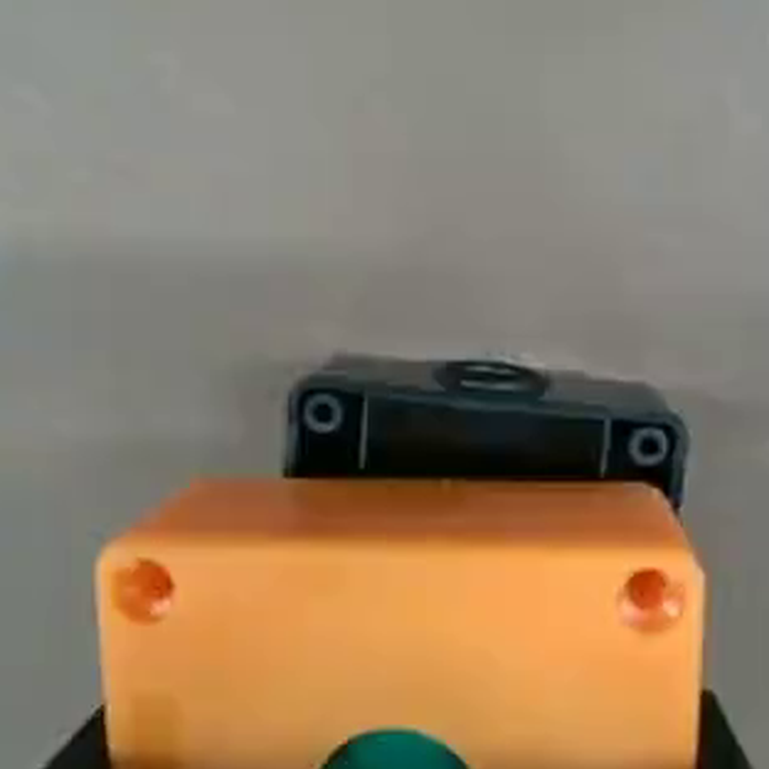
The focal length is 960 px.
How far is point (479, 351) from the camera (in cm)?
19.3
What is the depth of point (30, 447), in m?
0.201
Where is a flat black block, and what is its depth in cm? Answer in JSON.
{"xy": [481, 425], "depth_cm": 16.4}
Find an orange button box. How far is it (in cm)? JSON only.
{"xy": [402, 748], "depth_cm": 12.1}
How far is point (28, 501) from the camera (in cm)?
20.3
